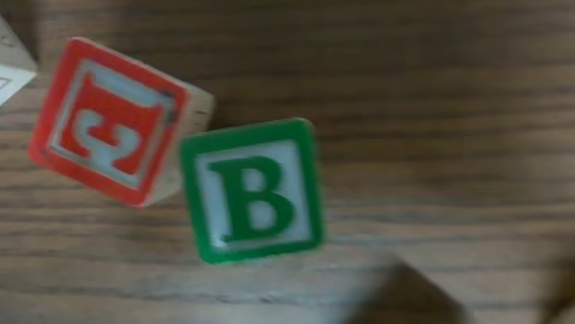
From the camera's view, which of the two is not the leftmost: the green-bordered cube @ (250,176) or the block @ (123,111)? The green-bordered cube.
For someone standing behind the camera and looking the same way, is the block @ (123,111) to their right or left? Left.
